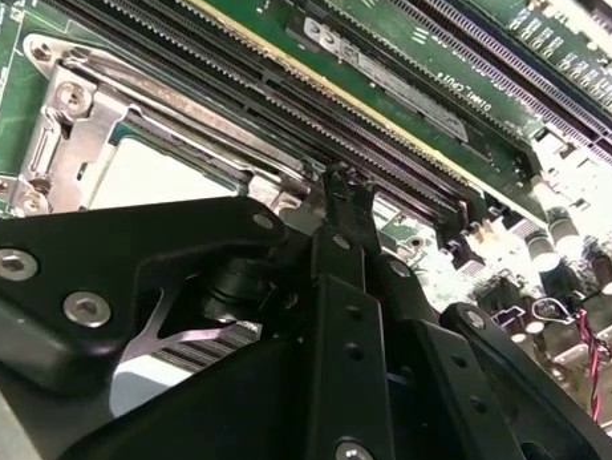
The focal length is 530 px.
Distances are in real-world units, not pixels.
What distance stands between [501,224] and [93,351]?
0.118 meters

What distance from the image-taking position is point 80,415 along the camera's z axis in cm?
6.8

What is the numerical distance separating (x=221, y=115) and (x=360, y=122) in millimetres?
39

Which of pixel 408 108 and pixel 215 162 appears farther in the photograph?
pixel 215 162

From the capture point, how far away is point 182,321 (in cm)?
10.6

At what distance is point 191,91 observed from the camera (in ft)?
0.473

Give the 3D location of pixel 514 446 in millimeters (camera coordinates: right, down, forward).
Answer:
(31, 32, 78)

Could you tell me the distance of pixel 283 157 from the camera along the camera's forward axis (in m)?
0.157

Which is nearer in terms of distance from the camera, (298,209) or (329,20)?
(329,20)

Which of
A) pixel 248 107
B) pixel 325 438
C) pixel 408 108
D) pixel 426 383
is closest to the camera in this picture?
pixel 325 438

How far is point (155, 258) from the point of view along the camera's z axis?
0.089 m

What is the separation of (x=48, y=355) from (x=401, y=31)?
4.25 inches

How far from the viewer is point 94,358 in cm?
6.9

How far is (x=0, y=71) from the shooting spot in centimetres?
14.5

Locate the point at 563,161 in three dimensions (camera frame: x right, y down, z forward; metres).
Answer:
(0.074, -0.020, 0.152)

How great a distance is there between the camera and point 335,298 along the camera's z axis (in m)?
0.095

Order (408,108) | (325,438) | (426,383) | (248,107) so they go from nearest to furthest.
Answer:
(325,438) → (426,383) → (408,108) → (248,107)

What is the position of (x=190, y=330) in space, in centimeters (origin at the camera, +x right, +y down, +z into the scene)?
(-2.4, 2.1, 10.8)

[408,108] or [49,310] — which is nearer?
[49,310]

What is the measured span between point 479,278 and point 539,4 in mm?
95

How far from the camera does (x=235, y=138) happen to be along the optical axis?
0.503ft

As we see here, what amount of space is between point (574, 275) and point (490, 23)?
3.83 inches

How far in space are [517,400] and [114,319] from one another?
76 mm
